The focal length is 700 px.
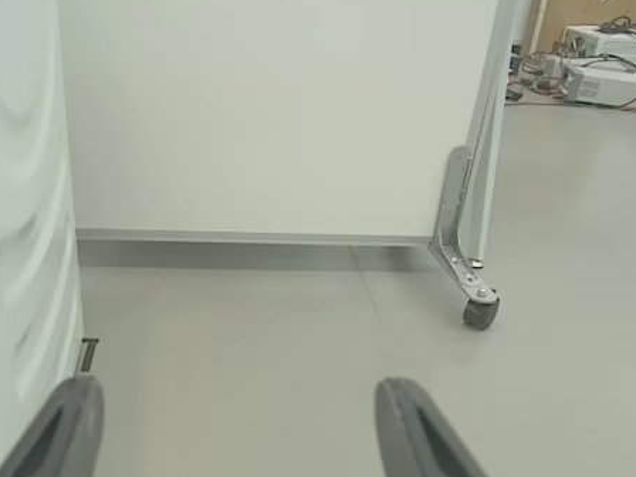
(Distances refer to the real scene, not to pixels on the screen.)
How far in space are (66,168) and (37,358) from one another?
289 millimetres

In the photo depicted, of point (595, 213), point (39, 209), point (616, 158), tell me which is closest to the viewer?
point (39, 209)

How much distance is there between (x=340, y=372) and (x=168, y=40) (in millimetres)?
503

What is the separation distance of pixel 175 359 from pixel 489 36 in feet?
2.049

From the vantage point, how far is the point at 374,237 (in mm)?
1166

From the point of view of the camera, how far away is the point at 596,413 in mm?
907

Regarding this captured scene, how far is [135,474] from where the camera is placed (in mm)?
704

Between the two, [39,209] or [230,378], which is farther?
[230,378]

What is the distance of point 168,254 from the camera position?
47.78 inches

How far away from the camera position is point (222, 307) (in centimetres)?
106.0

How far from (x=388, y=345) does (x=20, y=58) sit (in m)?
0.619

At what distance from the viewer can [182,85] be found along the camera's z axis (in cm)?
101.2

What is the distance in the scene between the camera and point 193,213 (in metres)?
1.086

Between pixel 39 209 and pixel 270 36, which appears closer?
pixel 39 209

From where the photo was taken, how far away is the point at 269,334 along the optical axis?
1.002 meters

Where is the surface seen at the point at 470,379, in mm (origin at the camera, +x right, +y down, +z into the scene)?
(203, 188, 951)

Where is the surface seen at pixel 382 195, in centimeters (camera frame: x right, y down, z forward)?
(9.6, -6.4, 114.1)

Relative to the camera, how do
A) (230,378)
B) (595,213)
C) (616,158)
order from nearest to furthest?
(230,378) → (595,213) → (616,158)

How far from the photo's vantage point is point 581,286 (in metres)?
1.255

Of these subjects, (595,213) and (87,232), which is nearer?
(87,232)

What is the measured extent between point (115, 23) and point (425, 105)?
451mm

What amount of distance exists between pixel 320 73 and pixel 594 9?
93.93 inches

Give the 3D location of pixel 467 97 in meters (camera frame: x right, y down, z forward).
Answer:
(0.210, -0.197, 1.108)
